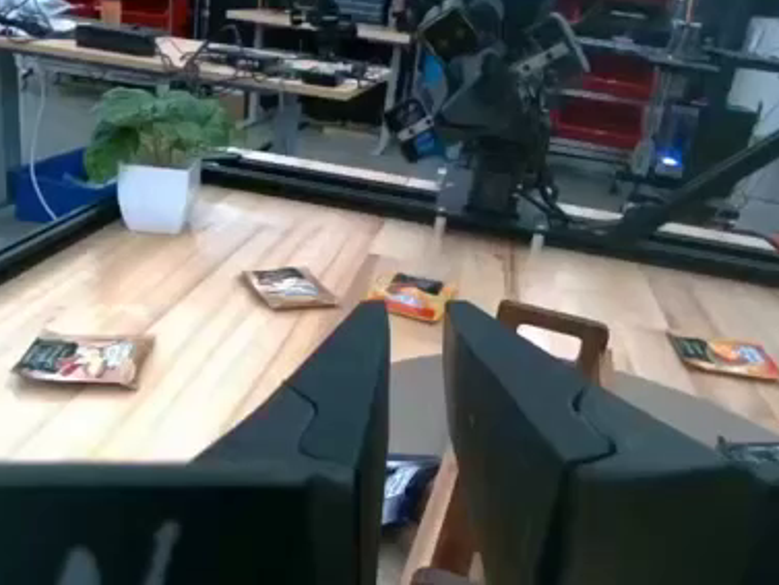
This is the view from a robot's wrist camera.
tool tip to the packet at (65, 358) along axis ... 0.266 metres
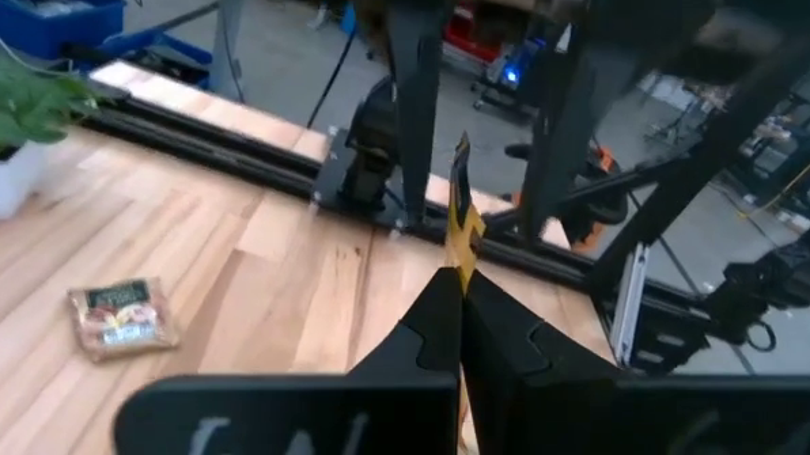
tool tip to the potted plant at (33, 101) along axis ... 0.248 metres
